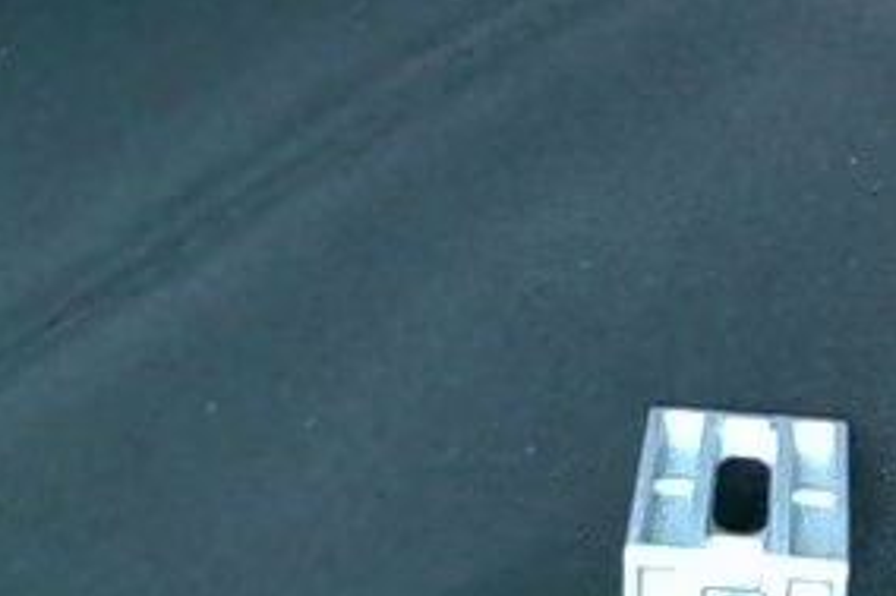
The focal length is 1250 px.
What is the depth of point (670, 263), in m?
0.23
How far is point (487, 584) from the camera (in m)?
0.22
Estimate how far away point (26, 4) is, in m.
0.26
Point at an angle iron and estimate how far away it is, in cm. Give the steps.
Location: (736, 581)
Edge pixels: (621, 577), (848, 590)
Apparent span = √((848 − 621)² + (590 − 577)²) = 227 px
Physical span ≈ 3.4 cm
Depth = focal length × physical span / apparent span = 1250 × 3.4 / 227 = 18.7 cm
